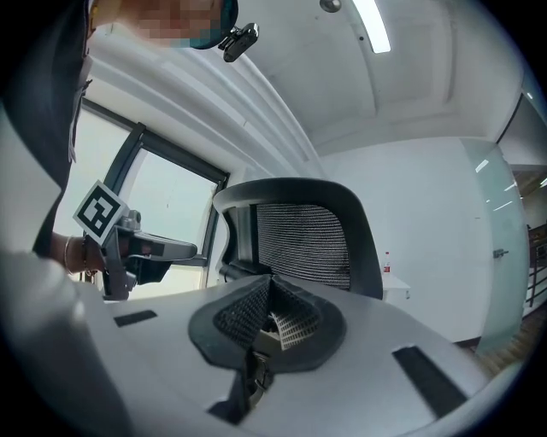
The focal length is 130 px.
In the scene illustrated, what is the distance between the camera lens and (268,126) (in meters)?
0.933

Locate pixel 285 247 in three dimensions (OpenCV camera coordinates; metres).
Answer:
(0.015, 0.045, 0.172)

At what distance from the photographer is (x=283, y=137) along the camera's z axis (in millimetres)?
1066

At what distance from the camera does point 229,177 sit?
4.145ft

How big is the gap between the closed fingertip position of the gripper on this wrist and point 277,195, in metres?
0.087

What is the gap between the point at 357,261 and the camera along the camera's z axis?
0.138 metres

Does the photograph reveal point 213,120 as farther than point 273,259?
Yes

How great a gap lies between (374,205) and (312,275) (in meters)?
1.534

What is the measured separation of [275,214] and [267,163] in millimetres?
1355

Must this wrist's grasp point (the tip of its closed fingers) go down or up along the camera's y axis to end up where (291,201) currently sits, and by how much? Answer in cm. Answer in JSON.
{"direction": "up", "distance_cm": 6.9}

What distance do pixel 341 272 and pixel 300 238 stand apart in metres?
0.070

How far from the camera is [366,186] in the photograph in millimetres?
1342

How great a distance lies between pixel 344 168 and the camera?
1.570 m

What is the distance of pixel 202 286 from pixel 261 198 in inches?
49.57

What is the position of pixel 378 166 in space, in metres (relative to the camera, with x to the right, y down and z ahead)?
(1.291, -0.597, 1.287)

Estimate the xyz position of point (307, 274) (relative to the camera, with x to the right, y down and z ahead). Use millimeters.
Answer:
(46, 81, 164)

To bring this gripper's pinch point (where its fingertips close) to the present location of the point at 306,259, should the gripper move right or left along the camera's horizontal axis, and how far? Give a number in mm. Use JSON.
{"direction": "right", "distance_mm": 50}

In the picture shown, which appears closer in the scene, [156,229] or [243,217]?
[243,217]

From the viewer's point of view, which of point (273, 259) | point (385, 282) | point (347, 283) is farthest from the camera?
point (385, 282)

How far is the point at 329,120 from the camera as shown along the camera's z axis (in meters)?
1.929

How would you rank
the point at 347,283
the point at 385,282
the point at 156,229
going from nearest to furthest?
the point at 347,283 → the point at 156,229 → the point at 385,282

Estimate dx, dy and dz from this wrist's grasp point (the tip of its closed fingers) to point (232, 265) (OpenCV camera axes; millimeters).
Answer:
(-54, 23, 74)

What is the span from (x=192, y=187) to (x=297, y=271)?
3.987 feet

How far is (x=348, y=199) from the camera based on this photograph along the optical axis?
12.9cm

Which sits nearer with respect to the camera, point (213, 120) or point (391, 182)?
point (213, 120)

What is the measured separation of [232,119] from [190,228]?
0.997 m

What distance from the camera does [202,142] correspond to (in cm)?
86.1
